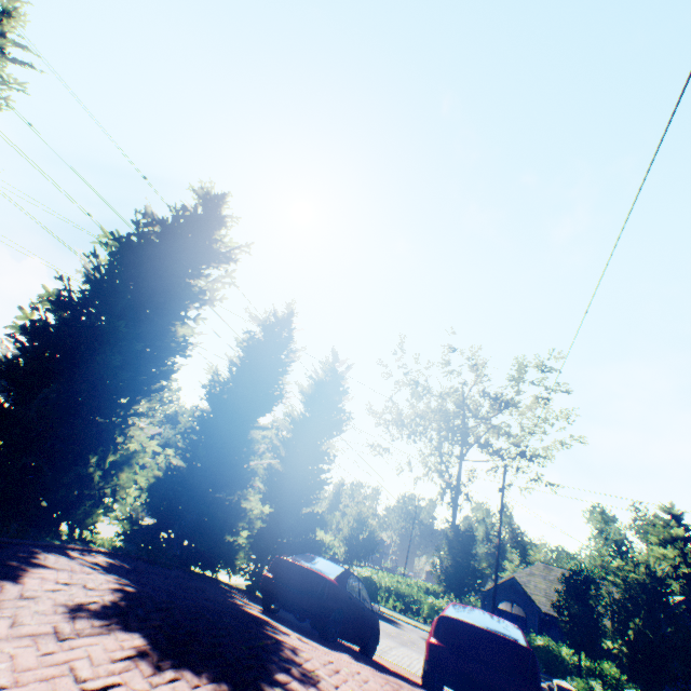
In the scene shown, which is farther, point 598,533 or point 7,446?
point 598,533

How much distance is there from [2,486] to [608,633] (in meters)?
19.7

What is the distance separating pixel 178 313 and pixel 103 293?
6.31ft

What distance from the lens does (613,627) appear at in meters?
13.2

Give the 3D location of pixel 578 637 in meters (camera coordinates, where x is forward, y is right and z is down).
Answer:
(20.50, 13.81, 17.33)

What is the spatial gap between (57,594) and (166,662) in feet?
5.71

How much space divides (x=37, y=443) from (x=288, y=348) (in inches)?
375

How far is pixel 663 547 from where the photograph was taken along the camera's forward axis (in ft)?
186

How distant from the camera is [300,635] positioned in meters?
6.85

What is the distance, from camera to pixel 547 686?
10.5 meters

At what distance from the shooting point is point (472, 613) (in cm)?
686

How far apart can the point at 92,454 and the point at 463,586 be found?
24.7 m

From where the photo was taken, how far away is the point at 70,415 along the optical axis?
7953 millimetres

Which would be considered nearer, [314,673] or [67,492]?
[314,673]

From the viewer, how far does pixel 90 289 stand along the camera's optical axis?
9.45 metres

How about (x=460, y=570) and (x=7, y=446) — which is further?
(x=460, y=570)

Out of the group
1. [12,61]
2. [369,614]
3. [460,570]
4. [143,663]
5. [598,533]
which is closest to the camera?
[143,663]

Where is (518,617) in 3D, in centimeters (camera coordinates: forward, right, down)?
(3059, 1534, 2404)

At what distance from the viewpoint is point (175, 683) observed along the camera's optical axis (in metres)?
3.04

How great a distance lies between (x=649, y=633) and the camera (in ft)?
43.0

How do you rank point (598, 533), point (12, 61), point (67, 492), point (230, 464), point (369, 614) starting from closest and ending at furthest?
1. point (67, 492)
2. point (12, 61)
3. point (369, 614)
4. point (230, 464)
5. point (598, 533)

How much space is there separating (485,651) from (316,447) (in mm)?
12687

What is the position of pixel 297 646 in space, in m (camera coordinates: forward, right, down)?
(5.33, -0.74, 4.64)
